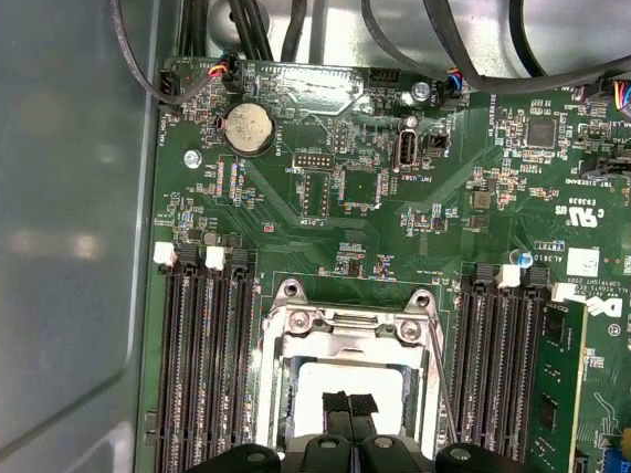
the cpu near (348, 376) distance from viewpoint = 17.7 cm.
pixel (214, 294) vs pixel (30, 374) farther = Pixel (214, 294).
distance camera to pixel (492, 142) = 18.3 cm.
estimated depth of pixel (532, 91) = 17.5 cm.
